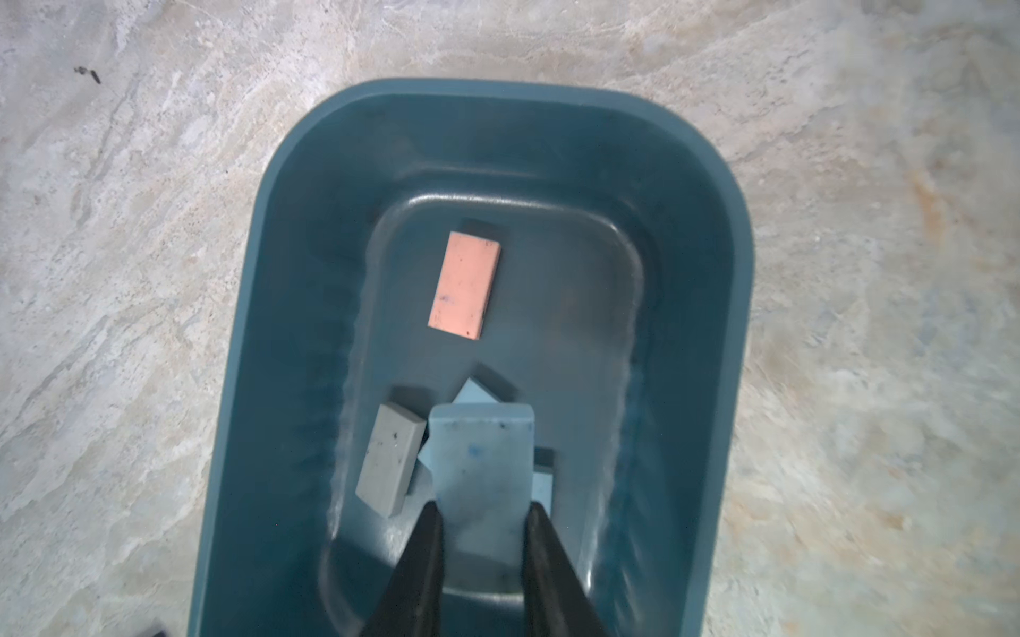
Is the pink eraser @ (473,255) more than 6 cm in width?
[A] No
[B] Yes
A
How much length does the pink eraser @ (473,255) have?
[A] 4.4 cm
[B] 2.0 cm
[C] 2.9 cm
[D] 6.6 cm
A
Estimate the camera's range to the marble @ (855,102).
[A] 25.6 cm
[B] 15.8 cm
B
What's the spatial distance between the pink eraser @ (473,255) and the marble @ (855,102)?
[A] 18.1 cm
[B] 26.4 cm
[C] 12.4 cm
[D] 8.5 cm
A
